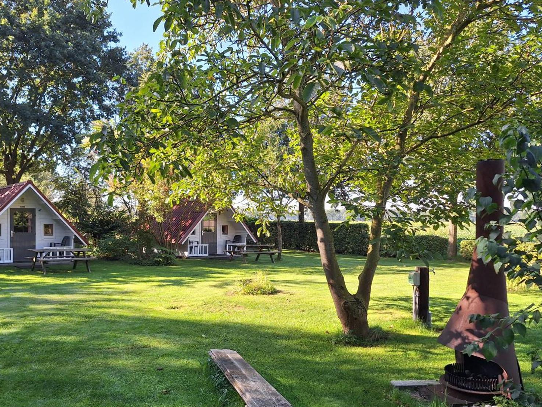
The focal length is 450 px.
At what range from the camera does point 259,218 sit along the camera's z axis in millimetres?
9891

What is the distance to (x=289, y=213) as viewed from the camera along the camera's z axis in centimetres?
966

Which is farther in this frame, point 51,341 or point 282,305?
point 282,305

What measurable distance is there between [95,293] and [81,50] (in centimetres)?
1593

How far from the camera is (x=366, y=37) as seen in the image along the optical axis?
3.92 meters

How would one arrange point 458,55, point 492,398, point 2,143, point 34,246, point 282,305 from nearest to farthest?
1. point 492,398
2. point 458,55
3. point 282,305
4. point 34,246
5. point 2,143

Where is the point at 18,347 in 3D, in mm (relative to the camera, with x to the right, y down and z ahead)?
(-4016, 2282, 6777)

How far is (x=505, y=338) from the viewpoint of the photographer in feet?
7.24

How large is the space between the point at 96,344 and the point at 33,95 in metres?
21.9

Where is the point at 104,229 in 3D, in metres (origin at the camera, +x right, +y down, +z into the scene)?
(-9.39, 1.49, 24.76)

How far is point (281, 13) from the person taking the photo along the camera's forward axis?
400cm

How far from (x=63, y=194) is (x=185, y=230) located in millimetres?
8484

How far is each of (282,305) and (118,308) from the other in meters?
4.08

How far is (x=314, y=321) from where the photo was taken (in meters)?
9.72

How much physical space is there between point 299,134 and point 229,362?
4.54 metres

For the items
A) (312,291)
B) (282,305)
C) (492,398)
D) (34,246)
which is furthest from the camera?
(34,246)

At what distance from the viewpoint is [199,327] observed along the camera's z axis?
8.76 m

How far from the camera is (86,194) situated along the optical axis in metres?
26.5

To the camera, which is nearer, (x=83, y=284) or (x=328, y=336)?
(x=328, y=336)

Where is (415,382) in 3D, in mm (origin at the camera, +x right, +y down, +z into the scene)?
(1924, 2389, 5969)

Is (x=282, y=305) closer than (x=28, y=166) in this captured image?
Yes

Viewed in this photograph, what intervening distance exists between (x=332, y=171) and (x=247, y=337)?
341 centimetres

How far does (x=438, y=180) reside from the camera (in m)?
7.30
